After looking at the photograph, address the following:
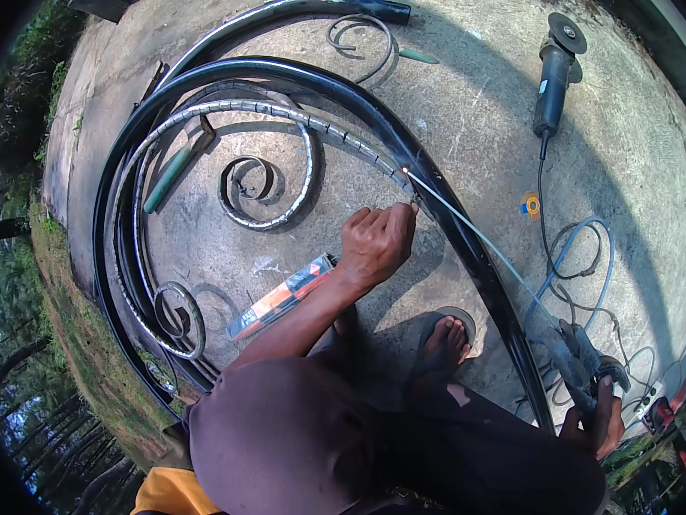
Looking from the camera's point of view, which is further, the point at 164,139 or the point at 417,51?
the point at 164,139

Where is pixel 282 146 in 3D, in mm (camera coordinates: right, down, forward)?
(-113, -204, 448)

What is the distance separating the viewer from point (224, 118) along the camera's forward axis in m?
0.45

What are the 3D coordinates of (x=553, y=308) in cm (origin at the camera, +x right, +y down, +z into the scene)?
(46.4, 11.6, 43.7)

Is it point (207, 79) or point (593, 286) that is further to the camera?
point (593, 286)

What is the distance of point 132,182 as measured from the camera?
20.00 inches

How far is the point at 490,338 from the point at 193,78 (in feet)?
2.60

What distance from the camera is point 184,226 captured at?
528 millimetres

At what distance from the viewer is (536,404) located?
1.329 ft

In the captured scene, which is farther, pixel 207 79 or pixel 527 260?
pixel 527 260

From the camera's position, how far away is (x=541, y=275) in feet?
1.39

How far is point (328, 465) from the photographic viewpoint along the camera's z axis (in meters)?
0.10

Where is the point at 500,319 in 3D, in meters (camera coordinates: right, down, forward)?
(0.258, 0.104, 0.369)

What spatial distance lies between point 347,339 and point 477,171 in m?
0.39

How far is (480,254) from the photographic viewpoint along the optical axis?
0.34 metres

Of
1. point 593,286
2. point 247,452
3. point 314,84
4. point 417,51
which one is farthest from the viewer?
point 593,286

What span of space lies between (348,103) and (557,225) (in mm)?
455

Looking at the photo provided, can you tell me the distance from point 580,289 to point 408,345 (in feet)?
1.42

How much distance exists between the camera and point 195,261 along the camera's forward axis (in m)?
0.54

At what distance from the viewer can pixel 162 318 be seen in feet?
1.61

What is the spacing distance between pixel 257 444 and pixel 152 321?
0.69 m

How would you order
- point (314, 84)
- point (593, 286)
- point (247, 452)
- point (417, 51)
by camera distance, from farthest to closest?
point (593, 286), point (417, 51), point (314, 84), point (247, 452)

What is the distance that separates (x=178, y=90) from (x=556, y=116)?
71.5cm
